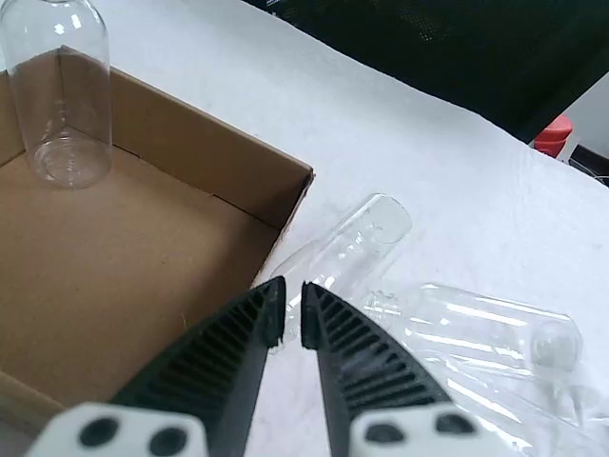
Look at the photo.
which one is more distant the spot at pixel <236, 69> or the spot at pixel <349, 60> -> The spot at pixel <349, 60>.
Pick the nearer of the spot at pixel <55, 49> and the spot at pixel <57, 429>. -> The spot at pixel <57, 429>.
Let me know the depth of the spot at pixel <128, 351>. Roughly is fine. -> 19 cm.
